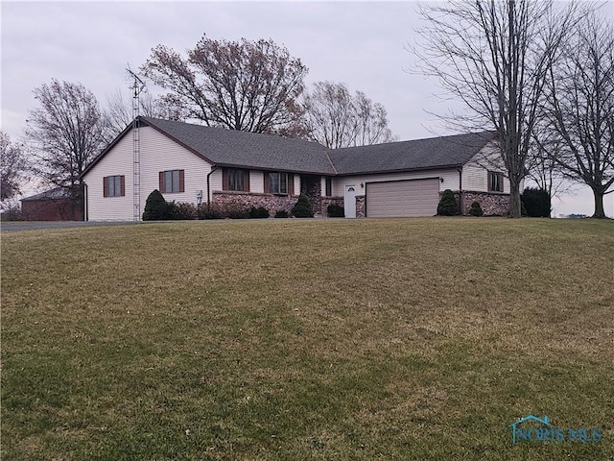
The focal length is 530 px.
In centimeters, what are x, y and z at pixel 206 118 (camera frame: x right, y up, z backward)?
(-791, 882, -4206)

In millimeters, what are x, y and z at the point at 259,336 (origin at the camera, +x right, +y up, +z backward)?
(-548, -1223, -6148)

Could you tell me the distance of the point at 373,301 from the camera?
25.0ft

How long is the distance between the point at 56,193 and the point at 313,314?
39.7m

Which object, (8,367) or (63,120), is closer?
(8,367)

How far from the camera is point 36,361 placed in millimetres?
5168

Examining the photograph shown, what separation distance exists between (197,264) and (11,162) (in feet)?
126

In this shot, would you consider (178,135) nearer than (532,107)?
No

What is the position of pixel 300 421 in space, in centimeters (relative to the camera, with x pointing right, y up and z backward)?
(-5, -160, -449)

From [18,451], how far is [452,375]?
3.90 meters

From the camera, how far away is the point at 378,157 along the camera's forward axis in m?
31.2

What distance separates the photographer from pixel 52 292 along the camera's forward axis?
7.21 m

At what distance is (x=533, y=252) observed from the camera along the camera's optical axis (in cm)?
1152

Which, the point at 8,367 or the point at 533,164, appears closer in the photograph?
the point at 8,367

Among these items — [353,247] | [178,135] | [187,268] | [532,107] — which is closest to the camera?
[187,268]

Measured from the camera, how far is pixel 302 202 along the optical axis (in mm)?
27219

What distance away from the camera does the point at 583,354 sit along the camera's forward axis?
19.9 feet

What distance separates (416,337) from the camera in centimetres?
643

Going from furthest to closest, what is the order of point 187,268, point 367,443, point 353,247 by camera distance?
1. point 353,247
2. point 187,268
3. point 367,443

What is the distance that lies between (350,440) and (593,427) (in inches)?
79.6

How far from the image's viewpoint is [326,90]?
5091 cm

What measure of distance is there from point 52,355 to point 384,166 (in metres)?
25.7

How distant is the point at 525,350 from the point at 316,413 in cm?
291
